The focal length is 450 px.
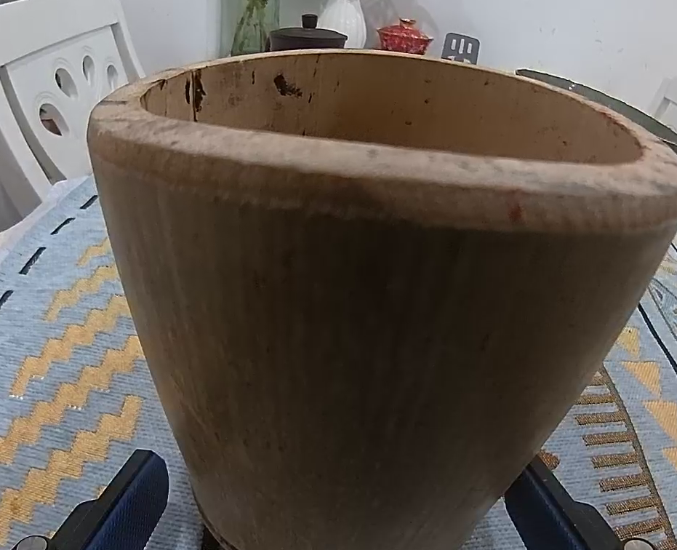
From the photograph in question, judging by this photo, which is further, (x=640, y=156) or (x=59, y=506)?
(x=59, y=506)

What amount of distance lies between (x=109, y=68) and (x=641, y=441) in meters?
0.678

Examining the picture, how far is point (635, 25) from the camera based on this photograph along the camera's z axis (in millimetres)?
739

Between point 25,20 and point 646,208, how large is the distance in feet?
1.662

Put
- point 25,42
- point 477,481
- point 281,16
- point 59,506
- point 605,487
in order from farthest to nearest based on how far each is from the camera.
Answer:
1. point 281,16
2. point 25,42
3. point 605,487
4. point 59,506
5. point 477,481

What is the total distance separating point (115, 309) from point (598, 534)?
0.197 metres

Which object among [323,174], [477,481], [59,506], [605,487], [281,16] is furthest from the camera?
[281,16]

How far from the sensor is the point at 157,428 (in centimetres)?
14.3

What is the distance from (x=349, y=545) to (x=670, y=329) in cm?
25.4

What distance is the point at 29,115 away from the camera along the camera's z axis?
335 mm

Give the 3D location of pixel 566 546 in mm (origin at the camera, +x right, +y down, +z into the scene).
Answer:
(47, 53, 69)

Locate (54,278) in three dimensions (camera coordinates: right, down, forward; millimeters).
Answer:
(-145, -2, 198)

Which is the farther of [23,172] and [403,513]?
[23,172]

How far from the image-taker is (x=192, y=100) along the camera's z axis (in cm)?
8.4

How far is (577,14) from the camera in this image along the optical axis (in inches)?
29.55

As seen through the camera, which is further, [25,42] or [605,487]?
[25,42]

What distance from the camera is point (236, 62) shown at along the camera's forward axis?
3.54 inches

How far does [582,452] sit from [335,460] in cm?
14.2

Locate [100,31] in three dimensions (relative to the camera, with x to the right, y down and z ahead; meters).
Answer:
(-0.312, -0.339, 0.478)

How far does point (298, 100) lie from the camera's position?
10.4 centimetres

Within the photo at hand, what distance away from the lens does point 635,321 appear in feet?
0.733

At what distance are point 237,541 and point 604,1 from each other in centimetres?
110.7

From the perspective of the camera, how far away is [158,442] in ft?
0.455
